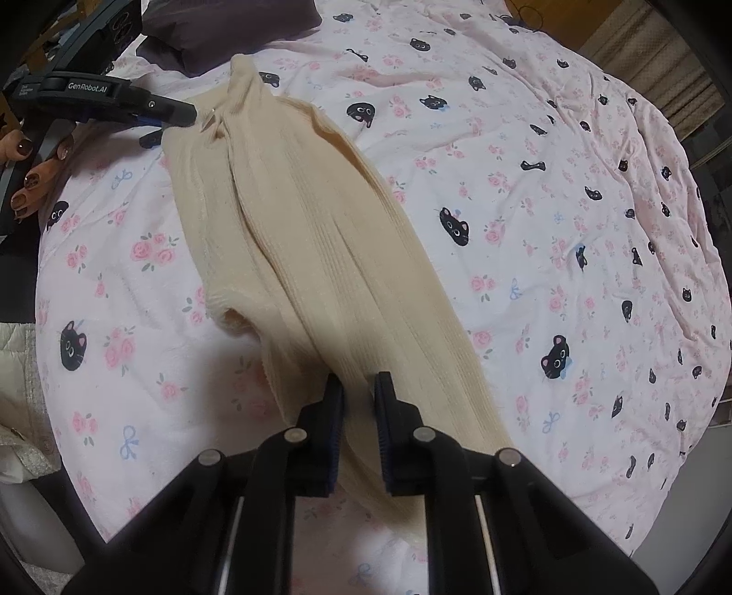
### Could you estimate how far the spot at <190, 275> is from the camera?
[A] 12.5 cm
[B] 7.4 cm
A

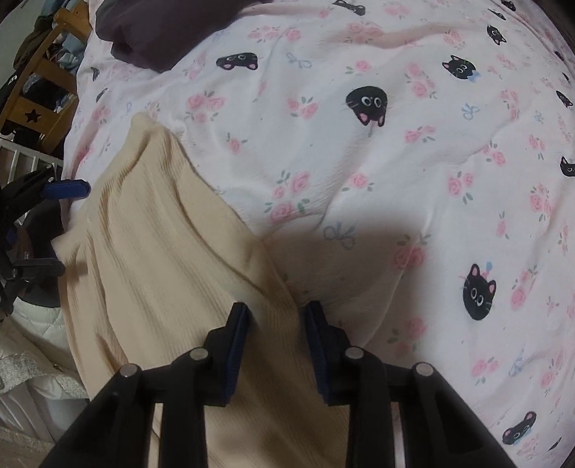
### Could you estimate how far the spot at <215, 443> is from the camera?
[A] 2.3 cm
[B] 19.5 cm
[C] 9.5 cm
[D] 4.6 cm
C

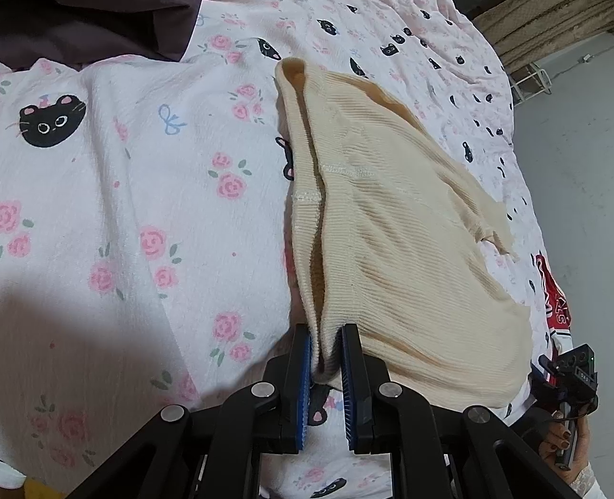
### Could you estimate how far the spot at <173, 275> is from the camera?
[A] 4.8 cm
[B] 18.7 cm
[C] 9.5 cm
C

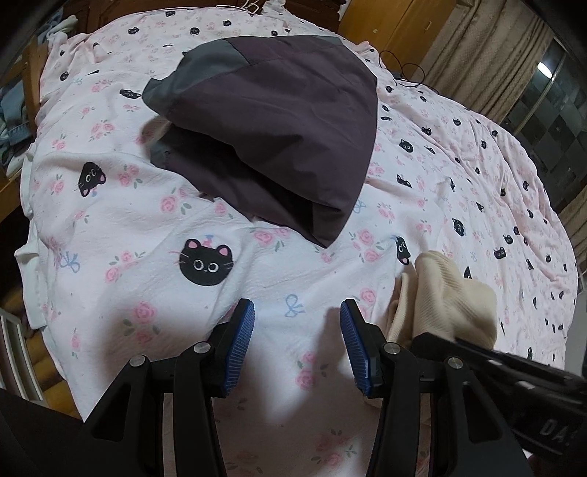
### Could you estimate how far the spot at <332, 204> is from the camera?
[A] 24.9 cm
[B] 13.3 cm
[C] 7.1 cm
B

